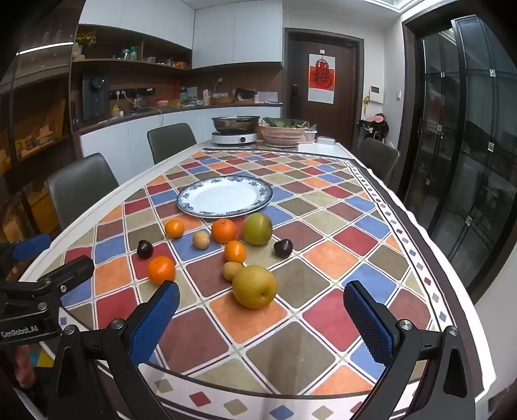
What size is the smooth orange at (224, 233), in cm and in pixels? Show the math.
Physical size ≈ 3.9 cm
Edge pixels: (224, 218), (224, 243)
Size in pixels = 243 − 218 = 25 px
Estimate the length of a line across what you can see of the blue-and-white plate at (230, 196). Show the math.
Physical size ≈ 21.7 cm
Edge pixels: (177, 203), (272, 190)
Size in pixels = √((272 − 177)² + (203 − 190)²) = 96 px
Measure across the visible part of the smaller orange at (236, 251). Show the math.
Physical size ≈ 2.9 cm
Edge pixels: (225, 251), (246, 251)
Size in pixels = 246 − 225 = 21 px
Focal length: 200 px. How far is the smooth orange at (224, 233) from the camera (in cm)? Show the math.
Distance = focal length × physical size ÷ size in pixels = 200 × 3.9 ÷ 25 = 31.2 cm
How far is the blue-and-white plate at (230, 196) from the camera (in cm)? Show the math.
Distance = focal length × physical size ÷ size in pixels = 200 × 21.7 ÷ 96 = 45.2 cm
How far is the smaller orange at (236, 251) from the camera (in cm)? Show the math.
Distance = focal length × physical size ÷ size in pixels = 200 × 2.9 ÷ 21 = 27.6 cm
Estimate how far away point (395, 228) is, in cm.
36.1
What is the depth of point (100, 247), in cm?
28.7
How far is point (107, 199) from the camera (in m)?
0.46
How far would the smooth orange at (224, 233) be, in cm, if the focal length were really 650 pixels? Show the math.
Distance = focal length × physical size ÷ size in pixels = 650 × 3.9 ÷ 25 = 101.4 cm
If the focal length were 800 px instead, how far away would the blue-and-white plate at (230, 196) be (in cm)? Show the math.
Distance = focal length × physical size ÷ size in pixels = 800 × 21.7 ÷ 96 = 180.8 cm
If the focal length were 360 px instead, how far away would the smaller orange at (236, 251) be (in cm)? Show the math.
Distance = focal length × physical size ÷ size in pixels = 360 × 2.9 ÷ 21 = 49.7 cm
